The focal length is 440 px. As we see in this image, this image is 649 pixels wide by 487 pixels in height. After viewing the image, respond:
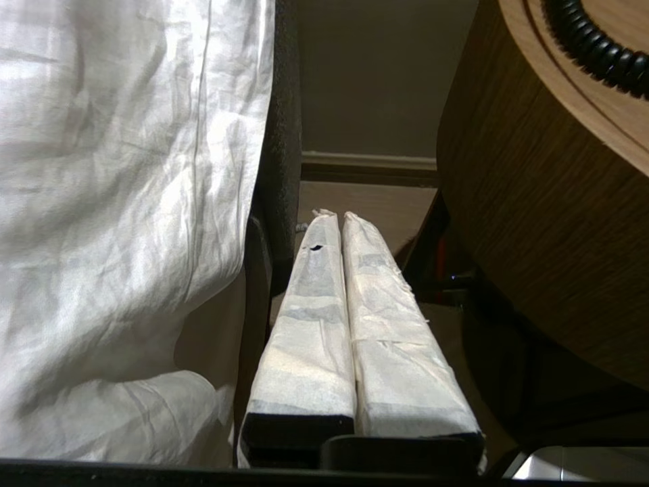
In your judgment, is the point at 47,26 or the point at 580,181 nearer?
the point at 47,26

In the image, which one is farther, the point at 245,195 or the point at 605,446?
the point at 605,446

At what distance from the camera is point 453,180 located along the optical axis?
0.357 meters

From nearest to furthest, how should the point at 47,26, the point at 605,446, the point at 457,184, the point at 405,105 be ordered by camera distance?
the point at 47,26
the point at 457,184
the point at 605,446
the point at 405,105

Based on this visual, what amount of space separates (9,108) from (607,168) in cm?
25.0

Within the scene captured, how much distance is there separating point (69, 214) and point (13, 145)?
30mm

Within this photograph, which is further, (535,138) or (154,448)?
(535,138)

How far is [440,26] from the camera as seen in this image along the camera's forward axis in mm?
615

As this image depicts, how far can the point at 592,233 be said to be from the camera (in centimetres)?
24.1

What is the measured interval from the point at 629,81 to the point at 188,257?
9.13 inches

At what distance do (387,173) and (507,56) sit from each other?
2.078ft

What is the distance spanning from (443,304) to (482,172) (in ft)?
1.681

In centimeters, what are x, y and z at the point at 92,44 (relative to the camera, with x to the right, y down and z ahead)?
(-9.4, -8.1, 17.3)

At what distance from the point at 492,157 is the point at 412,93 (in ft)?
1.558

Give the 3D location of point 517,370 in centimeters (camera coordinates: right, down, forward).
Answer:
(32.0, 20.9, 74.3)

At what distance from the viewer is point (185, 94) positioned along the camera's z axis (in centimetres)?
22.3

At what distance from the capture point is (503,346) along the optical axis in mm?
757

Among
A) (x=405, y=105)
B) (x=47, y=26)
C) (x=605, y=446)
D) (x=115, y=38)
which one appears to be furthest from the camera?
(x=405, y=105)

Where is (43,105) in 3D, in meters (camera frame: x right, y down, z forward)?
(-0.101, -0.050, 0.152)

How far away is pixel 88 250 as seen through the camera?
6.53 inches

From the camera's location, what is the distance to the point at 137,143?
19.4 centimetres

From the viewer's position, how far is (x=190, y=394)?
22.6 centimetres

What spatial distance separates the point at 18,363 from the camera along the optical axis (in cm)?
13.5
